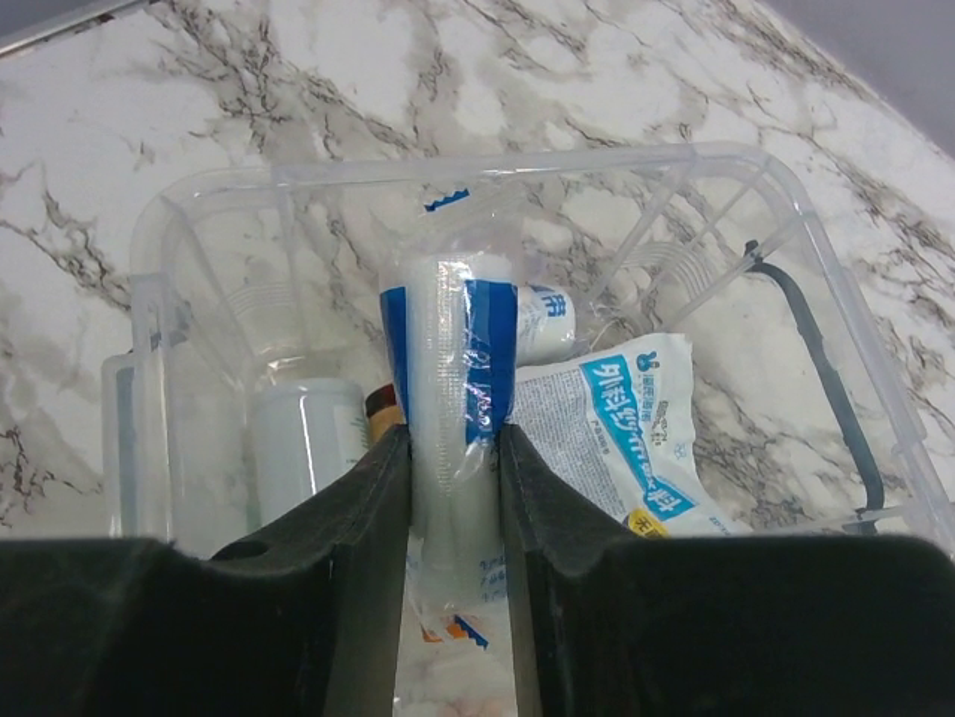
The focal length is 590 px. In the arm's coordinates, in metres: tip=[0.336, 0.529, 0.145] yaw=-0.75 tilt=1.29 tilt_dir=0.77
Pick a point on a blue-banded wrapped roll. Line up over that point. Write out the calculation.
Blue-banded wrapped roll: at (448, 336)
Going straight down, the gripper lands at: (457, 439)
Offset right in the picture ≈ -0.005 m
Offset up in the picture ≈ 0.017 m
Picture right, in the arm's axes = (cos(yaw), sin(yaw)) = (cos(-0.75), sin(-0.75)) = (0.732, -0.682)
Picture up, in the arm's axes = (-sin(yaw), cos(yaw)) = (0.682, 0.732)
Move = offset right × picture right + offset up × picture up = -0.005 × (0.732, -0.682) + 0.017 × (0.682, 0.732) = (0.008, 0.016) m
Goal = tip + move = (0.336, 0.529) + (0.008, 0.016) = (0.344, 0.545) m
Distance to move = √(0.008² + 0.016²) = 0.018 m
Already lined up (within 0.02 m)? 0.018 < 0.02, so yes
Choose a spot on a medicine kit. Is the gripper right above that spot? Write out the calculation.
Medicine kit: at (209, 202)
Going straight down, the gripper lands at: (457, 439)
Offset right in the picture ≈ -0.071 m
Offset up in the picture ≈ 0.065 m
Picture right, in the arm's axes = (cos(yaw), sin(yaw)) = (cos(-0.75), sin(-0.75)) = (0.732, -0.682)
Picture up, in the arm's axes = (-sin(yaw), cos(yaw)) = (0.682, 0.732)
Move = offset right × picture right + offset up × picture up = -0.071 × (0.732, -0.682) + 0.065 × (0.682, 0.732) = (-0.008, 0.096) m
Goal = tip + move = (0.336, 0.529) + (-0.008, 0.096) = (0.328, 0.625) m
Distance to move = √((-0.008)² + 0.096²) = 0.096 m
Lined up (within 0.02 m)? 0.096 ≥ 0.02, so no
